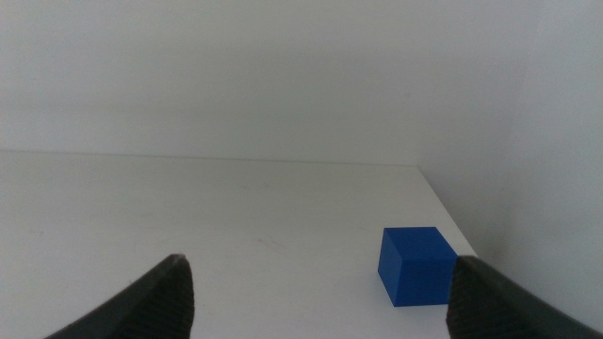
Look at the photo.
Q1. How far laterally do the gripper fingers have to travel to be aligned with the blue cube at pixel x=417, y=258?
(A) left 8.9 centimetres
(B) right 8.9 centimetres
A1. (B)

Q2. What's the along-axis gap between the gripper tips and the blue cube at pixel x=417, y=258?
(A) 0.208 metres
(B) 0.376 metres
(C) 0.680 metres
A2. (A)

